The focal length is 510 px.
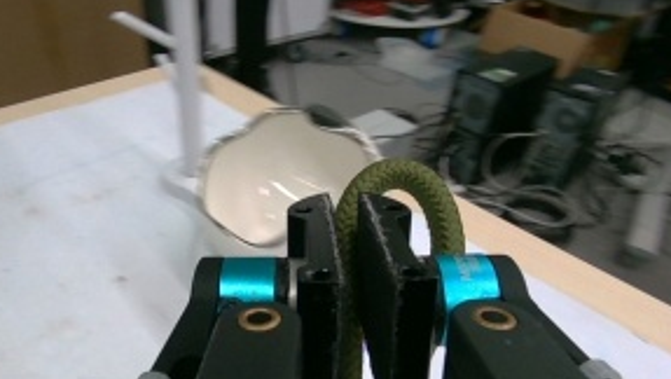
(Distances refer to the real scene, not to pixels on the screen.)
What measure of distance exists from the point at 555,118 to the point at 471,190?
333 millimetres

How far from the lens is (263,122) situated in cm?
38.6

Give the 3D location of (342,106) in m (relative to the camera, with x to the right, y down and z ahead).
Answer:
(0.023, -0.346, 2.168)

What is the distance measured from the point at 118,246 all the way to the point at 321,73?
7.009 feet

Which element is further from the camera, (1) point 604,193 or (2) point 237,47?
(1) point 604,193

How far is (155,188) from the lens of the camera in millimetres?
466

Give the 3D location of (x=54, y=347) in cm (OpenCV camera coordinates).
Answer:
(-18.2, 10.2, 30.9)

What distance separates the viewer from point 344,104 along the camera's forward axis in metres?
2.183

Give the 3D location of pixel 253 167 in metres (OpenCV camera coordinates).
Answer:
(-0.062, -0.016, 0.380)

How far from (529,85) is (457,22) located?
4.892 ft

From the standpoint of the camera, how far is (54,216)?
0.418 metres

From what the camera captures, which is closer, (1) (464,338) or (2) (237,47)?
(1) (464,338)

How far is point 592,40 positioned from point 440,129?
0.994 m

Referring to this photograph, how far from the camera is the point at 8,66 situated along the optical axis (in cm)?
168.4

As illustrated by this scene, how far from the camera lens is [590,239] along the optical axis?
1.561 m

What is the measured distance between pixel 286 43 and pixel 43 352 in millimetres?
2421

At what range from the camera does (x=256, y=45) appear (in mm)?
1494

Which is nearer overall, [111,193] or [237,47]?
[111,193]

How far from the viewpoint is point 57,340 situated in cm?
31.3

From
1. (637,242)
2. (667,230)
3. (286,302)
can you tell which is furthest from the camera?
(667,230)

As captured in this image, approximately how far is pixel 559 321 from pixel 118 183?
0.391 metres

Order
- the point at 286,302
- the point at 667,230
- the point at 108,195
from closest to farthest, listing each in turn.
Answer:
the point at 286,302, the point at 108,195, the point at 667,230

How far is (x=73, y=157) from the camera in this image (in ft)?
1.629
